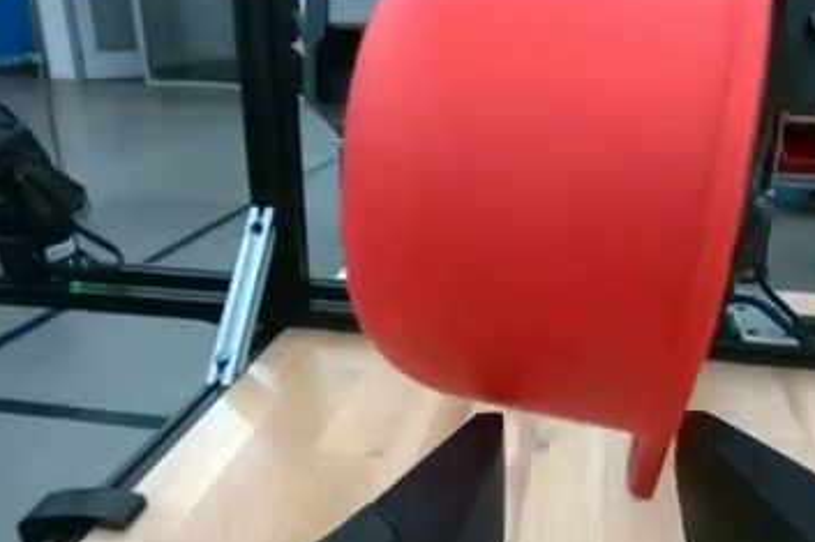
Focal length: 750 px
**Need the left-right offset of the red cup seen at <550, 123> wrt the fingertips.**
Left: 7 mm.

